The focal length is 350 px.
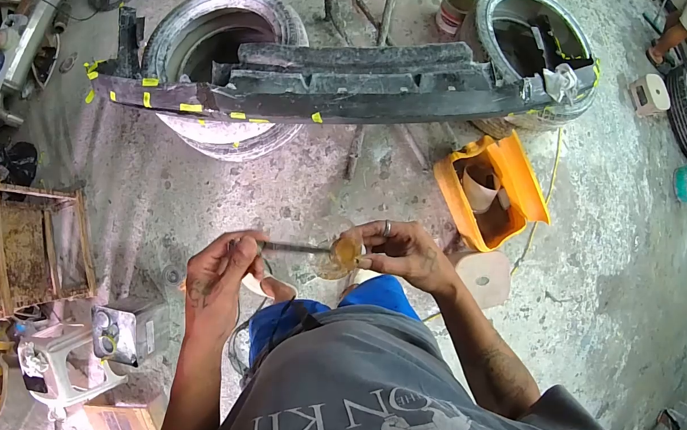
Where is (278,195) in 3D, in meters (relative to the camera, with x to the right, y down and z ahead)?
(-0.273, -0.084, 1.465)

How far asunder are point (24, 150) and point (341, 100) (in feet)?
6.430

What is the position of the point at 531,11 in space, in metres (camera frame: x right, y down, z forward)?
(0.963, -0.964, 1.314)

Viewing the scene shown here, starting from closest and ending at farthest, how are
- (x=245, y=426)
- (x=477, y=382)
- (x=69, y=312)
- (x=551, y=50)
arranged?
(x=245, y=426)
(x=477, y=382)
(x=551, y=50)
(x=69, y=312)

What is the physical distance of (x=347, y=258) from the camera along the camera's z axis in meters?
0.392

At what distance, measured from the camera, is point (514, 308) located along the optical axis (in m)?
1.481

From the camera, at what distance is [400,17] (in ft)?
5.150

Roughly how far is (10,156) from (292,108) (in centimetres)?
184.2

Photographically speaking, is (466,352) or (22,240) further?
(22,240)

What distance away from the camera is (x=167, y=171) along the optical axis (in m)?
1.467

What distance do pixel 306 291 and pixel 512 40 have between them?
1609 mm

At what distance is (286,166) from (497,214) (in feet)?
3.069

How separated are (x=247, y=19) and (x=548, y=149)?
153.6 cm

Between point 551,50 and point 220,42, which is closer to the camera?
point 551,50

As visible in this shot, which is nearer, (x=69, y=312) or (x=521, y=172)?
(x=521, y=172)

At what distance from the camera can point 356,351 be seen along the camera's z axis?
36.0cm

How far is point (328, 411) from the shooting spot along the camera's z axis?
10.86 inches

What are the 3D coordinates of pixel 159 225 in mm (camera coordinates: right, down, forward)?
(-832, 48, 1441)

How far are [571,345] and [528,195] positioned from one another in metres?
0.961

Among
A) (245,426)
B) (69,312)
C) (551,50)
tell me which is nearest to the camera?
(245,426)

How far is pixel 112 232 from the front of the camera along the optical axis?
144.0 centimetres

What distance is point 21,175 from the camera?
1.333m

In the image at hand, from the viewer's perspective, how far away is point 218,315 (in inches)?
13.23
